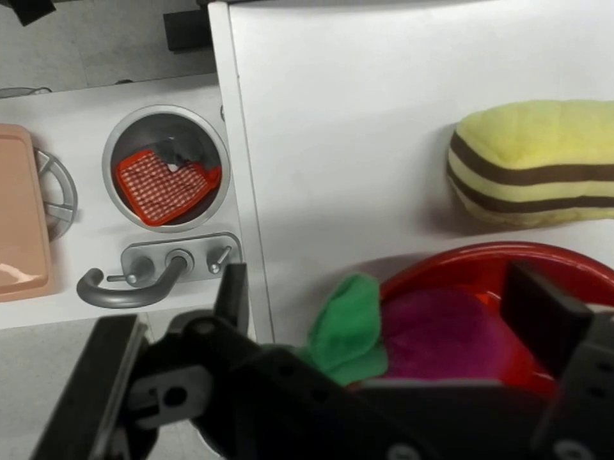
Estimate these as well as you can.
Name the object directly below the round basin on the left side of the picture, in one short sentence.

It is a grey toy faucet.

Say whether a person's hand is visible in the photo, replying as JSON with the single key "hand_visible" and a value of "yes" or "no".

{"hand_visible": "no"}

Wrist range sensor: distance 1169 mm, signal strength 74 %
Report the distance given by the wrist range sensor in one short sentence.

The wrist range sensor reads 1169 mm.

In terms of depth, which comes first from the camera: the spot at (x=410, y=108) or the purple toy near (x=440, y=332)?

the purple toy near (x=440, y=332)

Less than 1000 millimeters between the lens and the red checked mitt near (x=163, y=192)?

yes

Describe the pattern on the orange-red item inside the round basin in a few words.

A light checked grid

